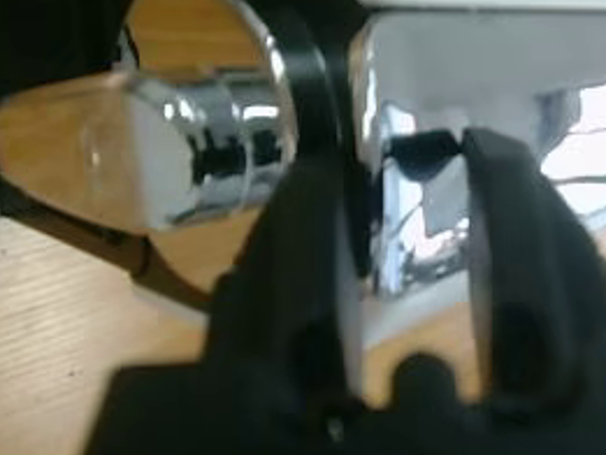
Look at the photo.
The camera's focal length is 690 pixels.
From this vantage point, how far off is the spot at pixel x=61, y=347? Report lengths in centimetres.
31.4 cm
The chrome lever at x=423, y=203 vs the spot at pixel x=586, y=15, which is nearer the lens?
The chrome lever at x=423, y=203
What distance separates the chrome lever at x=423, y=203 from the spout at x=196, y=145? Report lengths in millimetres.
41 mm
